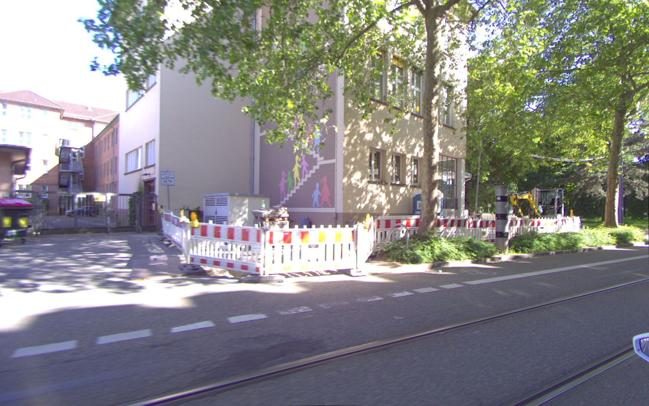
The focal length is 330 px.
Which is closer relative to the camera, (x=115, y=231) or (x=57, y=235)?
(x=57, y=235)

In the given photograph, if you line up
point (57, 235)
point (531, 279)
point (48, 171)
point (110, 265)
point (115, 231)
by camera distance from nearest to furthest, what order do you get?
point (531, 279), point (110, 265), point (57, 235), point (115, 231), point (48, 171)

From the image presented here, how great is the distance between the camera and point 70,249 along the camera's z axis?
33.2 ft

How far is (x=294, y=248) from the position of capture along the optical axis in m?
10.6

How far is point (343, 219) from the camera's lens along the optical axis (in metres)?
14.6

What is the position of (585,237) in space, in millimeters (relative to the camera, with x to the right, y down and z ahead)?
(11083, 1306, 14256)

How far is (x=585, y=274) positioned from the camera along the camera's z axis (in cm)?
773

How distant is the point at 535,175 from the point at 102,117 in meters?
81.4

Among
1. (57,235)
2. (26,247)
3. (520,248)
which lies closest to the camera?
(26,247)

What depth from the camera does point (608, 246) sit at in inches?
554

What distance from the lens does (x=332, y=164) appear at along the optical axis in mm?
14786

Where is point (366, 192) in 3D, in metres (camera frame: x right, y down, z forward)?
(1.85, -0.61, 15.59)

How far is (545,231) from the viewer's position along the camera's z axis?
1334cm

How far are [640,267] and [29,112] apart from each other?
7826 cm

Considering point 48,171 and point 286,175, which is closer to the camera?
point 286,175

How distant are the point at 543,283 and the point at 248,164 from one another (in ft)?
54.2

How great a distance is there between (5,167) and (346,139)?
44.2 ft

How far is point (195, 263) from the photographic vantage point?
7654 mm

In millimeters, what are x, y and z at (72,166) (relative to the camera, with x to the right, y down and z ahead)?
(-47357, -6998, 61950)

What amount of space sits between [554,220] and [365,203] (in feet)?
28.4

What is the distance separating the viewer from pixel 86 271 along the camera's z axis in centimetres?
733

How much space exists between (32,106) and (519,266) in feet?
249
